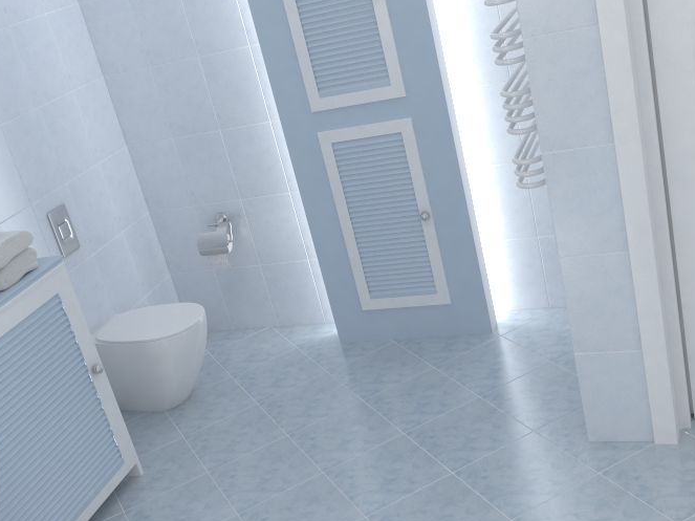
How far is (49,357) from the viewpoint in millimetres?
3127

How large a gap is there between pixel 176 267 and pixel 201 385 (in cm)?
70

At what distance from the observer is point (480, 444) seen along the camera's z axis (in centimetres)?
319

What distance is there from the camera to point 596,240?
2.77 metres

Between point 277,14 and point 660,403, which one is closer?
point 660,403

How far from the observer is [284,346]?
169 inches

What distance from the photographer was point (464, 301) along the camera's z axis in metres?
3.91

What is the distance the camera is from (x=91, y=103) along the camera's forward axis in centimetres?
413

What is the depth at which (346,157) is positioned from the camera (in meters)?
3.79

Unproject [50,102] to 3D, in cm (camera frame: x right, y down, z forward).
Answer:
(-124, -66, 387)

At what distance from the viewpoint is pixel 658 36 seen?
102 inches

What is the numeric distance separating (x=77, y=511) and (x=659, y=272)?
6.80 feet

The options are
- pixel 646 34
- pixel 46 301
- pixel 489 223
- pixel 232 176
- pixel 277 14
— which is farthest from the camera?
pixel 232 176

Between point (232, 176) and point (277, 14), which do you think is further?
point (232, 176)

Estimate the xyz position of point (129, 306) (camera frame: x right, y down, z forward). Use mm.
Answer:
(-1003, 212, 4245)

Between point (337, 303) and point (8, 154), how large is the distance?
4.92 feet

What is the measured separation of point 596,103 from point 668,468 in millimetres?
1134

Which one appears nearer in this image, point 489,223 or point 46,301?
point 46,301

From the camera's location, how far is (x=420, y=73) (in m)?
3.56

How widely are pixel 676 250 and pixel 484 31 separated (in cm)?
125

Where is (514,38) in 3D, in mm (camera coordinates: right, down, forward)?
(555, -740, 3134)

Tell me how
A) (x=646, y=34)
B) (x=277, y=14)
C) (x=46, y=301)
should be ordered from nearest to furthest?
(x=646, y=34) < (x=46, y=301) < (x=277, y=14)

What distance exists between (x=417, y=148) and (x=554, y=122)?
3.51 ft
